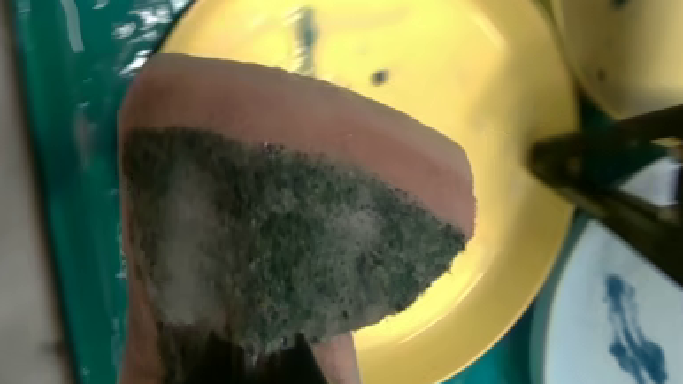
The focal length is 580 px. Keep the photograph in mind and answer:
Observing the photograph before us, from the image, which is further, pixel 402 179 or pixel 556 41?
pixel 556 41

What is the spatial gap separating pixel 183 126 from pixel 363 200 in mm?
30

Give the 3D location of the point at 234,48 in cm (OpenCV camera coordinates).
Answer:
(-4.0, -5.3, 20.7)

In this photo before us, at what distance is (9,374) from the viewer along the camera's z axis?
19.3cm

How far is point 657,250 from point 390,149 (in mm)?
160

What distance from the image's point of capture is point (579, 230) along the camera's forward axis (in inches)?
11.19

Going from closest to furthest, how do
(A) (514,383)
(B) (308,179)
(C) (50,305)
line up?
(B) (308,179)
(C) (50,305)
(A) (514,383)

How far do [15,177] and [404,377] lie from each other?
0.587 feet

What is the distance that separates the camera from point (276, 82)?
0.317 feet

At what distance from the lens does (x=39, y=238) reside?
0.189 metres

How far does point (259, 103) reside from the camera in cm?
9.2

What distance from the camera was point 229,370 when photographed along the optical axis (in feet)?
0.249

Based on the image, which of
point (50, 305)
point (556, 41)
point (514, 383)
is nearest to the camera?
point (50, 305)

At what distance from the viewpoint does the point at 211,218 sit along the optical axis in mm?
87

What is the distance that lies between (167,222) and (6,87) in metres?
0.127

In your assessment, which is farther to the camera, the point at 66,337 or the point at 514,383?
the point at 514,383

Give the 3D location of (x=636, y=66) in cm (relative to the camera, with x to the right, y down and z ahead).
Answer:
(13.5, -5.9, 28.3)

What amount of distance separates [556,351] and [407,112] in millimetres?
136

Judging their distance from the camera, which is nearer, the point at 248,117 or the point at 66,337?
the point at 248,117

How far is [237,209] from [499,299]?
215 mm

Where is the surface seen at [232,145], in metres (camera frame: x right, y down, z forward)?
(-0.017, -0.007, 0.086)

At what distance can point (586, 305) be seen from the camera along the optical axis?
29.2cm

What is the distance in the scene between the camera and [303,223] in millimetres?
87
